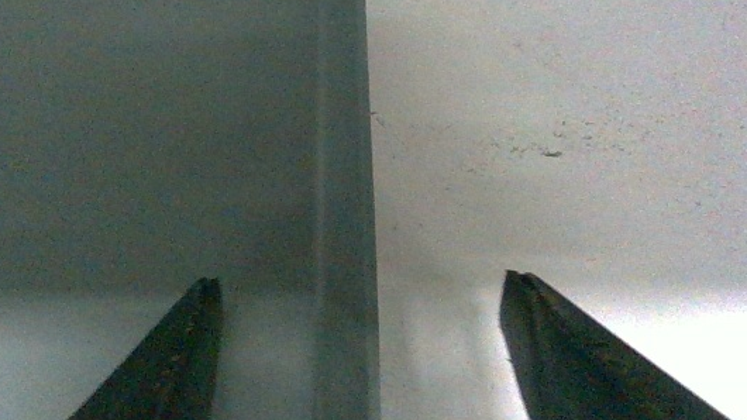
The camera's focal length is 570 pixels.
Tell me if the tool tip is pointed at the tray with no more than 40 millimetres of miss.
no
